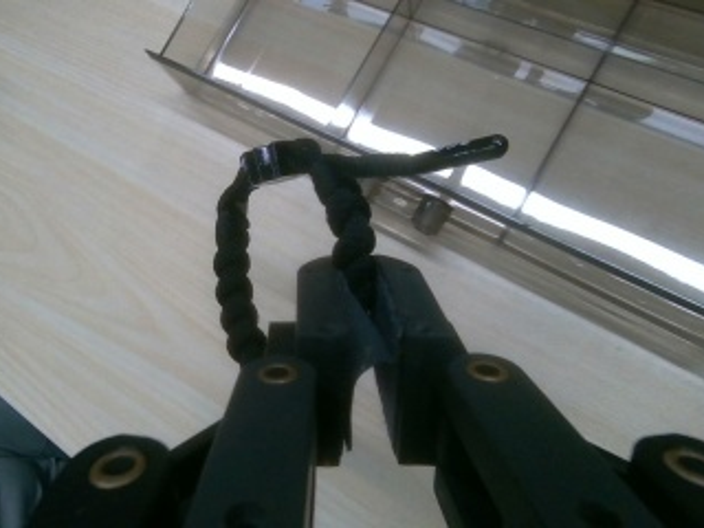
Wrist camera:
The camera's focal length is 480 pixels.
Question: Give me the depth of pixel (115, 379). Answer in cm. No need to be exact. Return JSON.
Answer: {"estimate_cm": 19}

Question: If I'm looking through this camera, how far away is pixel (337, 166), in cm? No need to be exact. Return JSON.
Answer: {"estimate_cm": 10}

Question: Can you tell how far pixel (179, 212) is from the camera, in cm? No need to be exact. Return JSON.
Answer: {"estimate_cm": 20}

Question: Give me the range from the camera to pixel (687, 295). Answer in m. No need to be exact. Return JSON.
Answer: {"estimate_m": 0.16}

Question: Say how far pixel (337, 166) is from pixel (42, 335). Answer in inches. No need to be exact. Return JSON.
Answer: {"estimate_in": 7}

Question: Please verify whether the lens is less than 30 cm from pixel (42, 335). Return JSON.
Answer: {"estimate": true}

